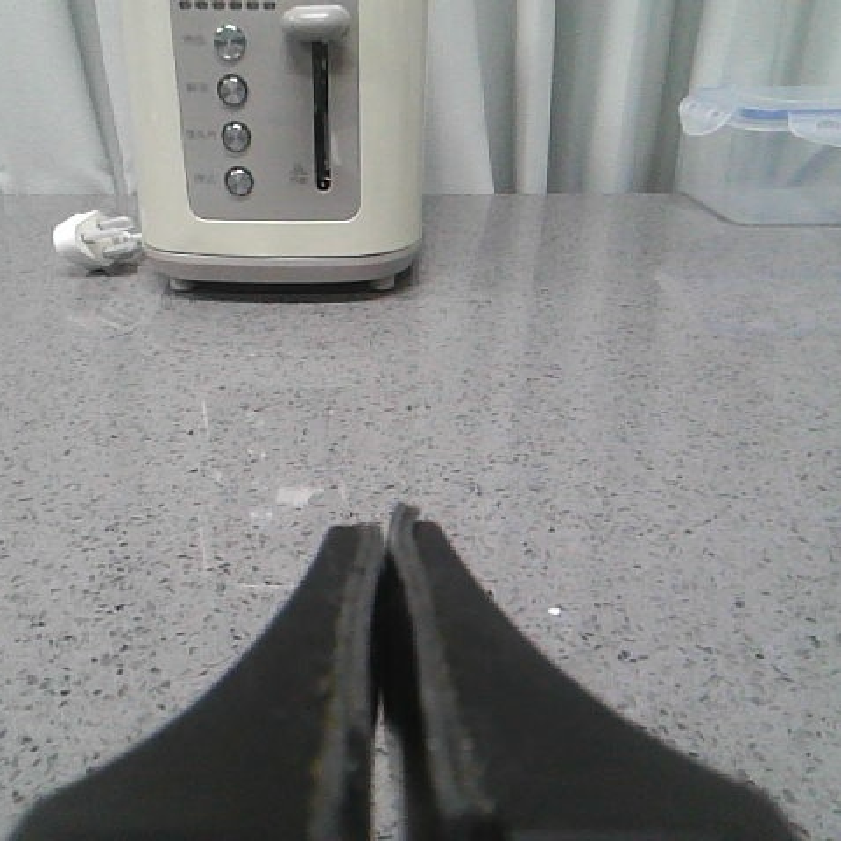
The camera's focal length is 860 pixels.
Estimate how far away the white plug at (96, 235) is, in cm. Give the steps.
Real span ≈ 3.4 cm
Endpoints: (96, 211), (96, 270)
Apparent span = 270 - 211 = 59 px
Distance = focal length * real span / apparent span = 860 * 3.4 / 59 = 49.6 cm
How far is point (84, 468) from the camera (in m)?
0.30
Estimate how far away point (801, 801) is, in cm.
17.8
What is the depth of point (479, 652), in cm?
8.3
